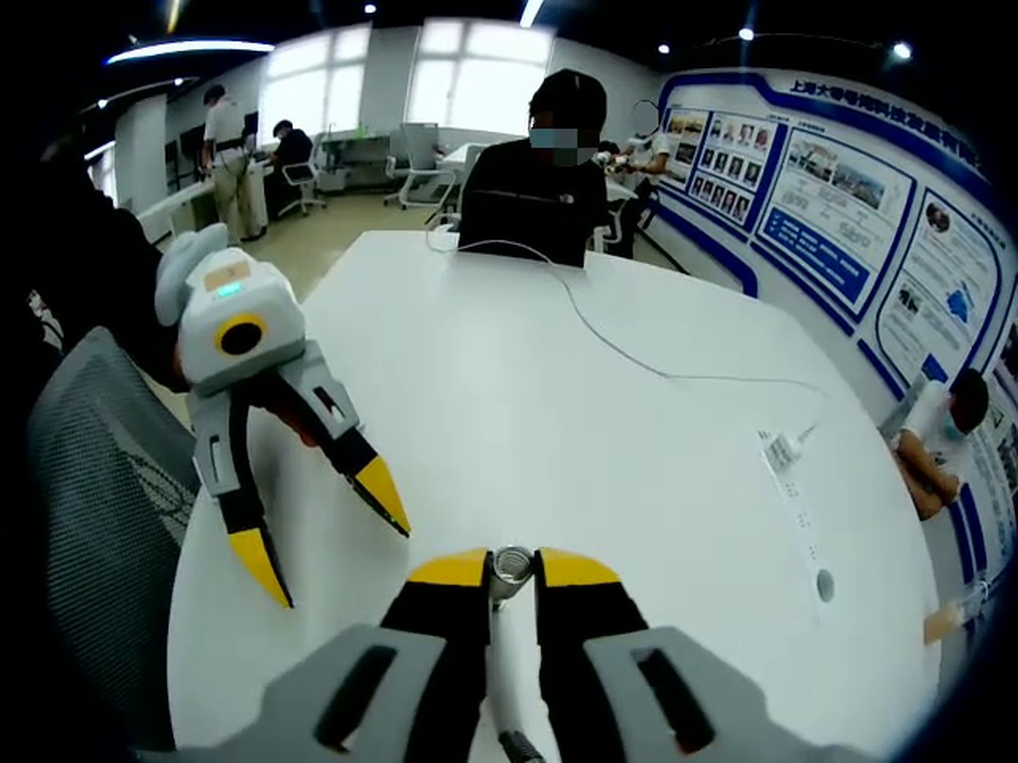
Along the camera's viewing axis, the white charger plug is 284 mm out.
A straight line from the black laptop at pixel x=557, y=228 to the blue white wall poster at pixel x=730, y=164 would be 2948 mm long.
